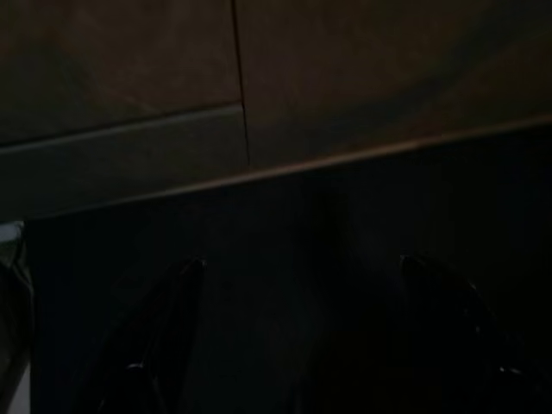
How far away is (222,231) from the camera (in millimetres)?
715

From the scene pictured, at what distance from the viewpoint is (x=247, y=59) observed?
32.4 cm

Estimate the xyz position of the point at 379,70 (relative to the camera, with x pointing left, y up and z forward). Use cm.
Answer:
(-11.0, 14.9, 39.3)

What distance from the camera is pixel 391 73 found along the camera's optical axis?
40.5 centimetres

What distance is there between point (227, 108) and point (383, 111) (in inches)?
9.28

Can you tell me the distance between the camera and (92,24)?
251mm

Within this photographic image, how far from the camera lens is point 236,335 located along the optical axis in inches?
26.44

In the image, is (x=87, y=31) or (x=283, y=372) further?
(x=283, y=372)

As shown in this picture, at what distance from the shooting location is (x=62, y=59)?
278mm

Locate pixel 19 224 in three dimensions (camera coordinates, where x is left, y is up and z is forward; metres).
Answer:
(0.522, -0.045, 0.691)

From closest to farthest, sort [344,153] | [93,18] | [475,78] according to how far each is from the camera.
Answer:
1. [93,18]
2. [475,78]
3. [344,153]

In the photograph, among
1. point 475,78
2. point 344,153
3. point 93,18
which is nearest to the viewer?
point 93,18

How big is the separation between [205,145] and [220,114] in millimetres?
87

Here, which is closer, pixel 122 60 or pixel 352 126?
pixel 122 60

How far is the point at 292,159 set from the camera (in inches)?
24.71

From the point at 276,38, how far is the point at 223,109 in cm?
12.0

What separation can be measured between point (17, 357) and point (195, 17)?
2.287 feet

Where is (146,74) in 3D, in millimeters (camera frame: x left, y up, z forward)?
(122, 116, 316)

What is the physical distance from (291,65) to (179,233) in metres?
0.467

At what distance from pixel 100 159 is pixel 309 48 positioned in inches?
12.21

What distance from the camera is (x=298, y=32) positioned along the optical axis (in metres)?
0.303

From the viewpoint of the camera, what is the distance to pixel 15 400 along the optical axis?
2.108 ft

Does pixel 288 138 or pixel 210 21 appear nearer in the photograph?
pixel 210 21
